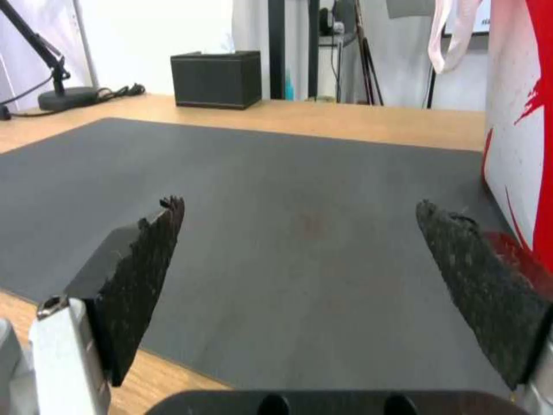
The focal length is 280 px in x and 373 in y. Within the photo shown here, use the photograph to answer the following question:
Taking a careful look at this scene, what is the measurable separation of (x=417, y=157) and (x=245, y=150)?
274 millimetres

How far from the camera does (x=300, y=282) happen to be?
24.0 cm

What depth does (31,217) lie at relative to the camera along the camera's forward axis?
339 mm

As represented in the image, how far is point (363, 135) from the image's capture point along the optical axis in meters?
0.52

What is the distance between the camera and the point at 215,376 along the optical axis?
0.591 ft

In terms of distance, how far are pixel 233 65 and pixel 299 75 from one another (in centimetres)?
66.6

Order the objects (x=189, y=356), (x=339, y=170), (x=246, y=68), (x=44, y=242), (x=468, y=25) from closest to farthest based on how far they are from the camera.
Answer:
1. (x=189, y=356)
2. (x=468, y=25)
3. (x=44, y=242)
4. (x=339, y=170)
5. (x=246, y=68)

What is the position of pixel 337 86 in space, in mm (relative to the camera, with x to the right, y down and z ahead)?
(386, -583, 1802)

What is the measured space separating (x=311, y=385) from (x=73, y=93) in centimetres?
91.1

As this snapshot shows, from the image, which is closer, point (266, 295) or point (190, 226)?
point (266, 295)

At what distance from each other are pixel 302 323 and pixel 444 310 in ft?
0.35

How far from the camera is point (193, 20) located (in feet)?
2.60

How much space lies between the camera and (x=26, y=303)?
234mm

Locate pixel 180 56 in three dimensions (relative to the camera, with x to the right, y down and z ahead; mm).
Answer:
(-243, -284, 704)

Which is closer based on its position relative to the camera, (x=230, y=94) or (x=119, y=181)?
(x=119, y=181)

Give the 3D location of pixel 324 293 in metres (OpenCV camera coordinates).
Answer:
(0.038, 0.053, 0.230)

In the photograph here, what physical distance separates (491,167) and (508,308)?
268 millimetres

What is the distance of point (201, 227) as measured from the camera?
310 mm

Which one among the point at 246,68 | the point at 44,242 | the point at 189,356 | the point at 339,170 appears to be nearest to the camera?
the point at 189,356

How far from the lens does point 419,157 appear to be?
42.8 cm

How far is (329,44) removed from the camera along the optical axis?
172.0 cm

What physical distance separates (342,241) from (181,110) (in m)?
0.57

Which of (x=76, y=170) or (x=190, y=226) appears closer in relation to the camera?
(x=190, y=226)
